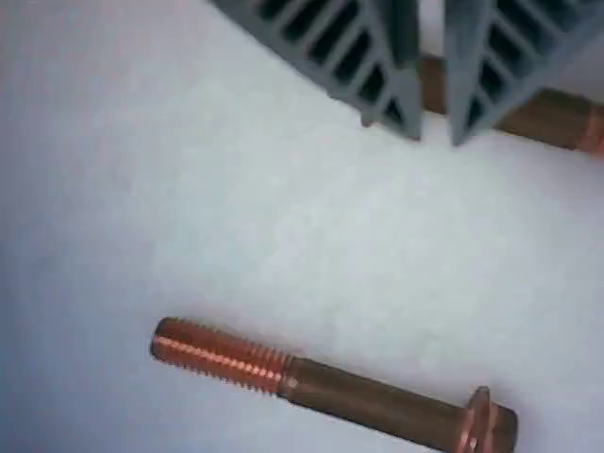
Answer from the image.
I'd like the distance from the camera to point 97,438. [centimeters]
15.2 cm.
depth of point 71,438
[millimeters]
151 mm.
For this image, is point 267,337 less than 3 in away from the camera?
Nope.
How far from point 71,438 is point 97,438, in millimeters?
9 mm.
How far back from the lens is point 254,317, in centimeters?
16.7 cm.
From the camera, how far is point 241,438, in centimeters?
15.5 cm.
